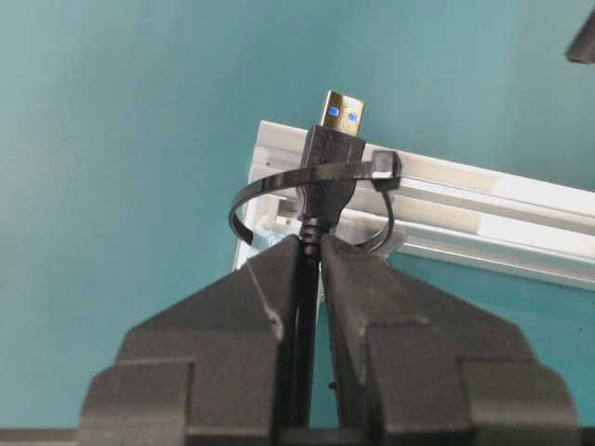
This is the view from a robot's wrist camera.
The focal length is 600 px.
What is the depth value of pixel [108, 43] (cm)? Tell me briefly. Pixel [108, 43] lies at roughly 24.2 centimetres from the camera.
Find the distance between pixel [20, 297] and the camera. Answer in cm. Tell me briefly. The camera is separated from pixel [20, 297] by 20.3 centimetres.
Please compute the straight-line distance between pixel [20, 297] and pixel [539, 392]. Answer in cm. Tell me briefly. The 3D distance between pixel [20, 297] and pixel [539, 392] comes to 18.0 centimetres.
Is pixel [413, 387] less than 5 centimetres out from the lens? Nope.
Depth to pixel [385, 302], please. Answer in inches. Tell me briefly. The estimated depth of pixel [385, 302] from the camera is 3.6 inches.
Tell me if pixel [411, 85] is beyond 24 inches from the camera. Nope.
